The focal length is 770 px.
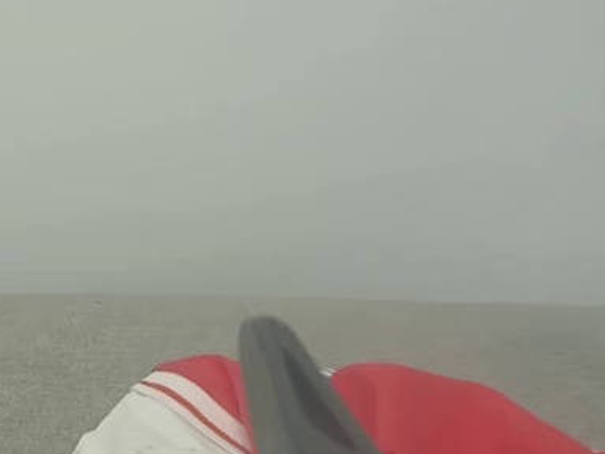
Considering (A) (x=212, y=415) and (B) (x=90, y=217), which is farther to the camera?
(B) (x=90, y=217)

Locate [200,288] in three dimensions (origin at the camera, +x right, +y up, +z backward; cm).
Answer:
(-9.4, -5.6, -70.5)

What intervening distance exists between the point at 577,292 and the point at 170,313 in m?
0.508

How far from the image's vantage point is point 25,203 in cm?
62.1

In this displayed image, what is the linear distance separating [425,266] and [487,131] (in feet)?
0.443

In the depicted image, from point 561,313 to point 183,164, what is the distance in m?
0.309

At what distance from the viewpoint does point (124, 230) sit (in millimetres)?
659

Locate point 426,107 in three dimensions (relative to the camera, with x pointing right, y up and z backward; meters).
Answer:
(0.101, 0.101, -0.708)

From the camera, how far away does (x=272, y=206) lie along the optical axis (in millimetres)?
696

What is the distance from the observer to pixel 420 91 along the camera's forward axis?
2.296 feet

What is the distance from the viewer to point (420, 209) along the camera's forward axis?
0.746 metres

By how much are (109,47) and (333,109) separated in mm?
198

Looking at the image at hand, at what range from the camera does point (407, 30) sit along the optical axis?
67.5cm

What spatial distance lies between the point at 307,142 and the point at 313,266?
121mm

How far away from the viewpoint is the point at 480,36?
69.9cm

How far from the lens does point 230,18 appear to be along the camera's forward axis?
0.622 meters

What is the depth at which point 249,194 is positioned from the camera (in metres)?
0.685

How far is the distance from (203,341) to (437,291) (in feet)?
1.273

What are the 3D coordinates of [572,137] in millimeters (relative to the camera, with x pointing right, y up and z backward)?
(236, 79, -768)
